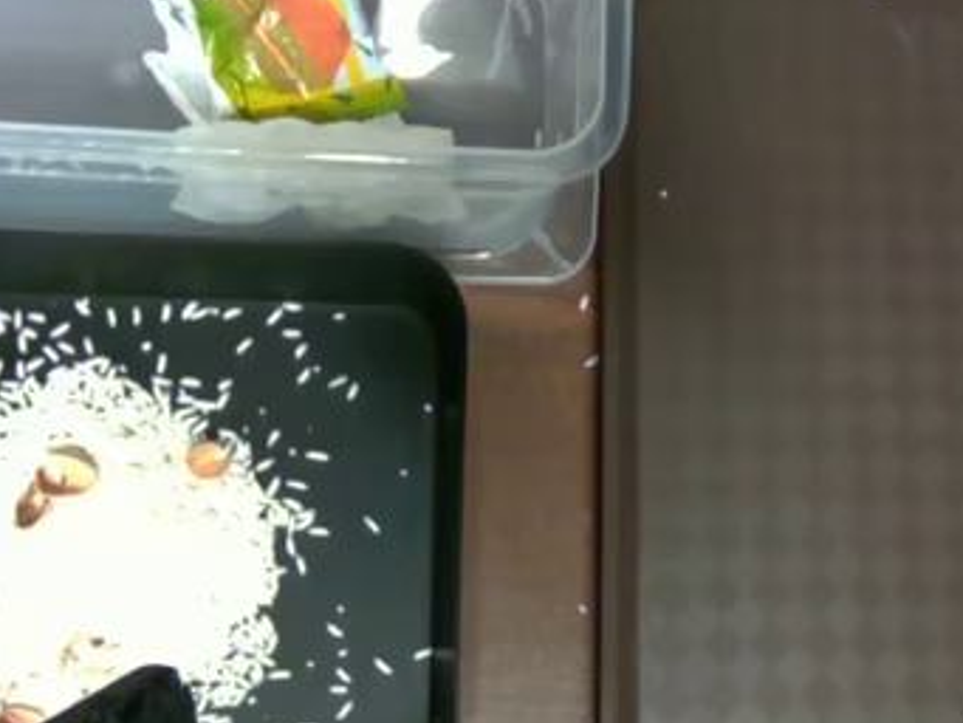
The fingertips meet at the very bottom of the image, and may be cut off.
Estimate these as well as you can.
The distance from the camera to the black tray at (x=379, y=314) is 31.9 centimeters.
With respect to the gripper tips, the lateral displacement of the black tray at (x=379, y=314) is 7.1 centimeters to the left.
